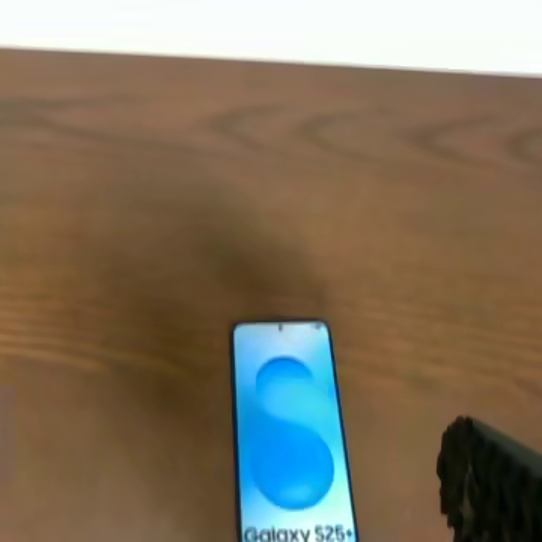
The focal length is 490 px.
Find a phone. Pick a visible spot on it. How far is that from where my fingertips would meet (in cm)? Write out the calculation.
Where the fingertips would meet: pixel (206, 444), depth ≈ 9.5 cm
Phone: pixel (295, 505), depth ≈ 31.2 cm
Ahead = object depth - fingertip depth = 31.2 - 9.5 = 21.7 cm
Right of the fingertips ≈ 5.5 cm
Down from the fingertips ≈ 11.6 cm
Total distance = sqrt(ahead^2 + right^2 + down^2) = sqrt(21.7^2 + 5.5^2 + 11.6^2) = 25.2 cm
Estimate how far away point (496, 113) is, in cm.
49.5
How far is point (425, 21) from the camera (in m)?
0.479
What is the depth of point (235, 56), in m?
0.525
